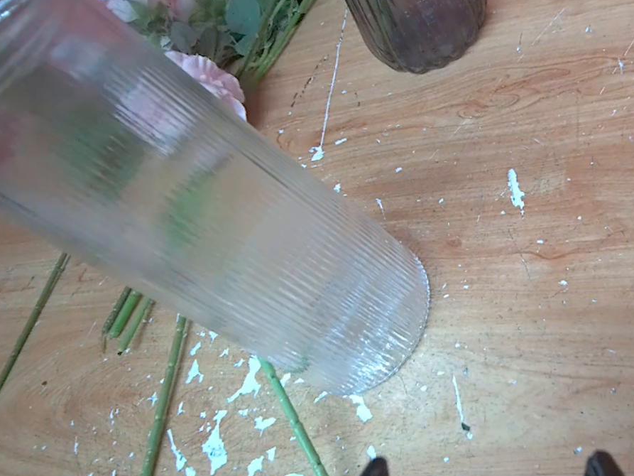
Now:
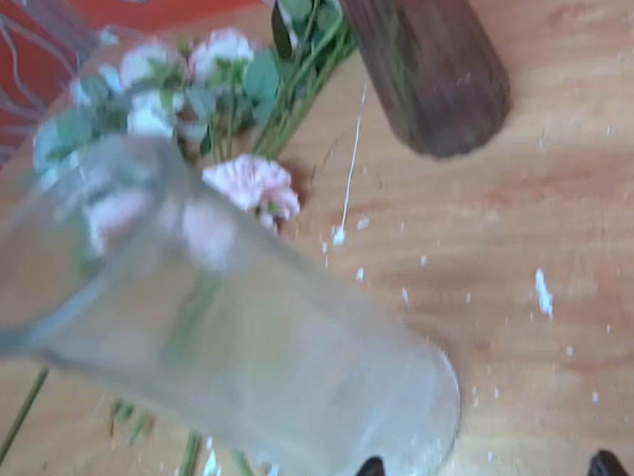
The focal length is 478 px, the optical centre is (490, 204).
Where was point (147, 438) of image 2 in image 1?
[135, 352]
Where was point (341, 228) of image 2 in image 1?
[319, 147]
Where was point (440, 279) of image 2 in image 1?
[414, 186]
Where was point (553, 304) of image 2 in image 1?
[525, 199]
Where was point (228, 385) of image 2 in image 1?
[150, 226]
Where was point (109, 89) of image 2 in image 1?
hidden
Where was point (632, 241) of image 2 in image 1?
[607, 133]
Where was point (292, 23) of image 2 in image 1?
out of view
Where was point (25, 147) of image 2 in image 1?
hidden
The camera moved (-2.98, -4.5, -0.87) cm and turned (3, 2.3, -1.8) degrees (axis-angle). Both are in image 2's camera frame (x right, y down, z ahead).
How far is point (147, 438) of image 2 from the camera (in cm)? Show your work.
Same point in image 1: (135, 352)
Lens distortion: small, but non-square pixels can throw off triangulation
Depth ~ 33.3 cm
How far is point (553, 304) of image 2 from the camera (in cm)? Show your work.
Same point in image 1: (525, 199)
Lens distortion: small, but non-square pixels can throw off triangulation
Depth ~ 29.5 cm
